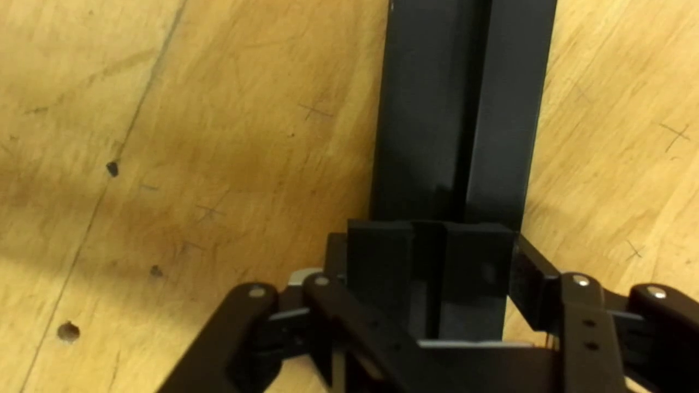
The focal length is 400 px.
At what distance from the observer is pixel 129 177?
6.63 inches

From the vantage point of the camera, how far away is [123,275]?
175 mm

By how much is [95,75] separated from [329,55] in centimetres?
9.4

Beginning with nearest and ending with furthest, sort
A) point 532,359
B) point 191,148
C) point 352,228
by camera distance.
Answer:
1. point 532,359
2. point 352,228
3. point 191,148

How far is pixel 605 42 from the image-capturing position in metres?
0.172

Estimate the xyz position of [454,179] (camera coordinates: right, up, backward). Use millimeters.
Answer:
(46, 9, -177)

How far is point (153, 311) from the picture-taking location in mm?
179

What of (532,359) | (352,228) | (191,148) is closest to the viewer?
(532,359)

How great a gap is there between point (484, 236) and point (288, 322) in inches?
3.28

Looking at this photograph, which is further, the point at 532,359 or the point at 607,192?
the point at 607,192

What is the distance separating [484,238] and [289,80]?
0.331ft

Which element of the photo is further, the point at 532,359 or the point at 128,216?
the point at 128,216

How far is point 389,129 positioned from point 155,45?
0.100 m

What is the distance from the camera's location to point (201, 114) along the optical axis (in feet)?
0.545

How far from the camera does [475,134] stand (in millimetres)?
172

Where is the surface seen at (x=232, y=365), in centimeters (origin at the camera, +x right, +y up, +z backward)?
(-2.6, -3.6, -8.6)

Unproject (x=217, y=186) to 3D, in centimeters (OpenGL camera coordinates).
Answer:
(-5.7, 0.5, -17.1)

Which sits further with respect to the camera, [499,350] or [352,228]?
[352,228]

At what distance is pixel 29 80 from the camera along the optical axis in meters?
0.160

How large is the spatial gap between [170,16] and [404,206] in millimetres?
123

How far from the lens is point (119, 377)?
183 mm

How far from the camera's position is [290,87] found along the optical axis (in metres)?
0.167

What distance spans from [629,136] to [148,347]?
0.237m
